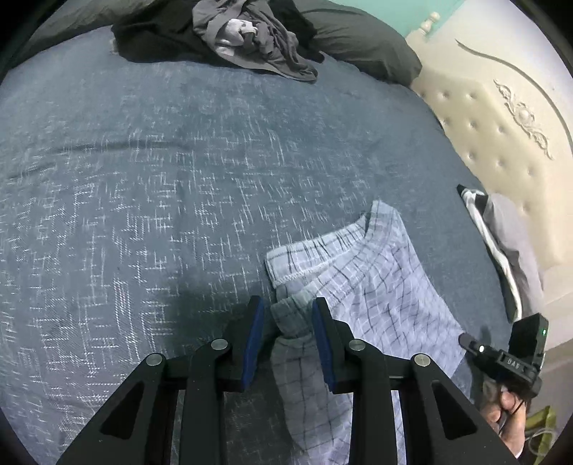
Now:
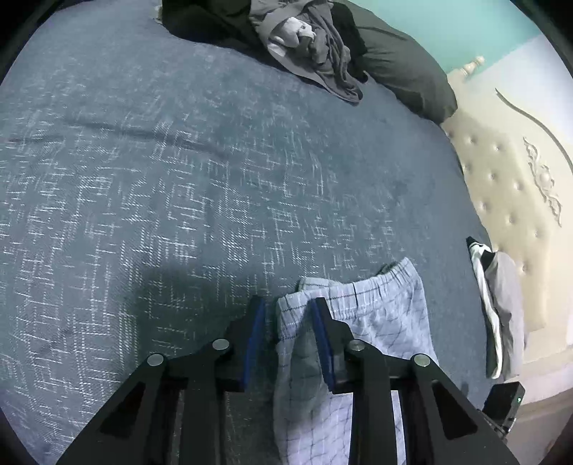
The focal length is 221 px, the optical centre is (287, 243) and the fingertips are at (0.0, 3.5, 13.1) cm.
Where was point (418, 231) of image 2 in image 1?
[399, 185]
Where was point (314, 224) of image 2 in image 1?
[278, 186]
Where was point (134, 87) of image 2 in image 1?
[106, 113]
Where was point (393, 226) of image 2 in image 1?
[367, 181]
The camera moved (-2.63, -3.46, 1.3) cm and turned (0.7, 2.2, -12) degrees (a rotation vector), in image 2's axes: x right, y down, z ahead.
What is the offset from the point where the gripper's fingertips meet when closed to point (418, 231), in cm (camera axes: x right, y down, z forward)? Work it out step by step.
Match in image 1: (399, 185)
Lens distortion: too large to triangulate
Depth by eye ≈ 29.6 cm
Right of the camera ≈ 20.0 cm
Down from the camera ≈ -1.9 cm
From the fingertips = (right, down, depth) − fingertips = (20.0, -1.9, 29.6) − (0.0, 3.5, 13.1) = (20.0, -5.4, 16.5) cm
Between the fingers? no
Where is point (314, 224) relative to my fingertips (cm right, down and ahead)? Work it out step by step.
Match in image 1: (278, 186)
Lens distortion: small
Corrected for the turn = (278, 186) rotated by (-0.7, -2.2, 12) degrees = (281, 187)
Parallax in y = 187 − 224 = -37 px
Pixels from centre = 187 − 243 = -56 px
Depth = (focal length × move down − pixels from centre × move ahead) / parallax = (221 × (-3.46) − (-56) × 1.3) / (-37) = (-764.66 − (-72.8)) / (-37) = -691.86 / (-37) = 18.7 cm
Right of the camera = (x − centre x) × depth / focal length = (314 − 287) × 18.7 / 221 = 2.3 cm
Down from the camera = (y − centre y) × depth / focal length = (224 − 243) × 18.7 / 221 = -1.6 cm
From the fingertips = (right, down, depth) − fingertips = (2.3, -1.6, 18.7) − (0.0, 3.5, 13.1) = (2.3, -5.1, 5.6) cm
Between the fingers? no
